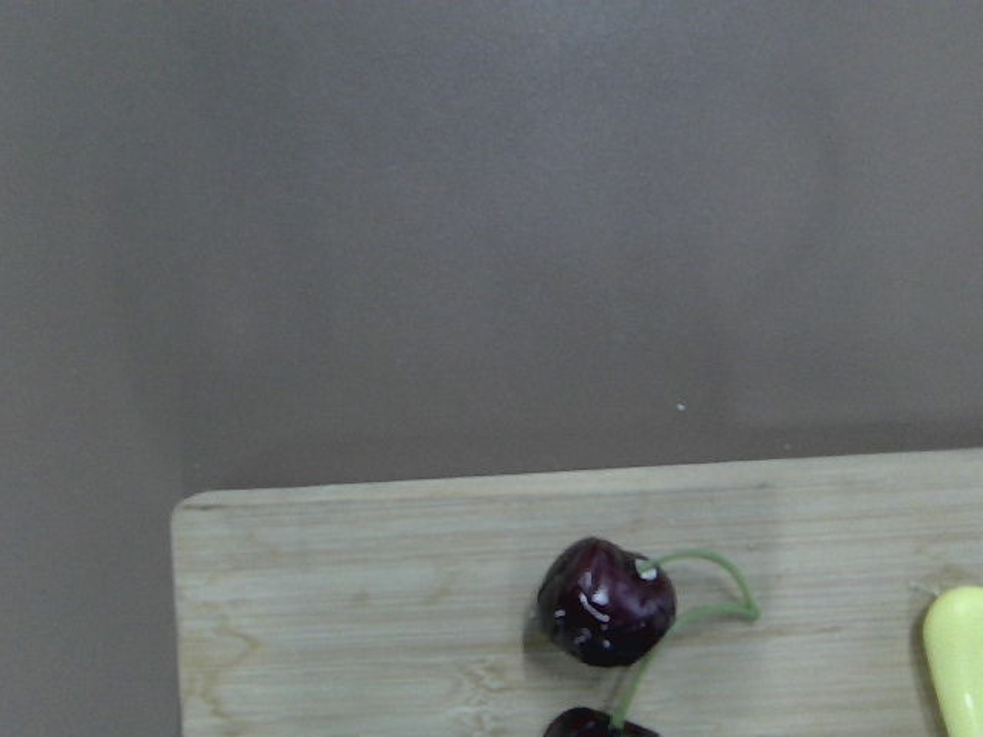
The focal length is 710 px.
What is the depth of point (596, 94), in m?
0.190
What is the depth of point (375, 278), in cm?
19.0
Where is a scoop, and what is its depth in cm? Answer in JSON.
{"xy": [954, 621], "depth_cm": 16.3}
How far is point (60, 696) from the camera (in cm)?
18.8
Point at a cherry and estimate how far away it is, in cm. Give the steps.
Location: (605, 605)
Edges: (549, 568), (659, 638)
Span in pixels = √((659 - 549)² + (638 - 568)²) = 130 px
True span ≈ 2.7 cm
Depth = focal length · true span / span in pixels = 710 · 2.7 / 130 = 14.7 cm
